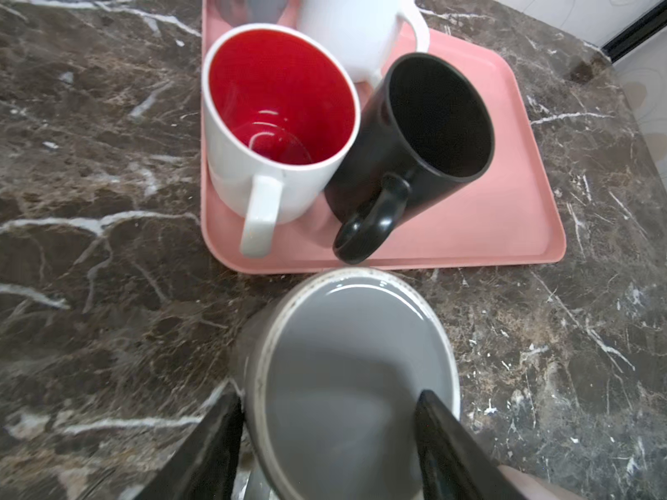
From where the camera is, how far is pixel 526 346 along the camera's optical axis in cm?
27.9

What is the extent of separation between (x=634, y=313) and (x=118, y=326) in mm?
544

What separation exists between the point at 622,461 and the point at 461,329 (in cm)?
22.0

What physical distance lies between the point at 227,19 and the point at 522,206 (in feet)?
1.144

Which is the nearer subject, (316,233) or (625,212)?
(316,233)

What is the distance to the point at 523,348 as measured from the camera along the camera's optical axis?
0.907 feet

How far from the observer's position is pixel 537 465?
24.7cm

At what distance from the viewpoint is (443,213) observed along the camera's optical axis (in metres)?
0.279

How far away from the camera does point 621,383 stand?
0.316m

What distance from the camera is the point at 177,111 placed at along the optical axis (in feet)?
0.683

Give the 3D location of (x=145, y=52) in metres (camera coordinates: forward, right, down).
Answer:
(0.211, -0.145, -0.142)

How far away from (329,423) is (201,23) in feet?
0.973

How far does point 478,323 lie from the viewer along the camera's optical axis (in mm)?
263

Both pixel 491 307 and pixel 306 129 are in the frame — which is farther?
pixel 491 307

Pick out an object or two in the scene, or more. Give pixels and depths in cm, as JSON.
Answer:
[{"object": "glossy black mug", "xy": [428, 143], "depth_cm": 22.0}, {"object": "pink rectangular plastic tray", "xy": [492, 241], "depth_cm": 29.5}, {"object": "grey glazed ceramic mug", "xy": [345, 341], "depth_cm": 9.4}]

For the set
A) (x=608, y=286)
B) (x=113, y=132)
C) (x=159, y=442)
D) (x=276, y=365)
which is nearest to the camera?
(x=276, y=365)

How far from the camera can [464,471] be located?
65mm

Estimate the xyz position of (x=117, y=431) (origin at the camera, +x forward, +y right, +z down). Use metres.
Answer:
(0.149, -0.118, 0.093)
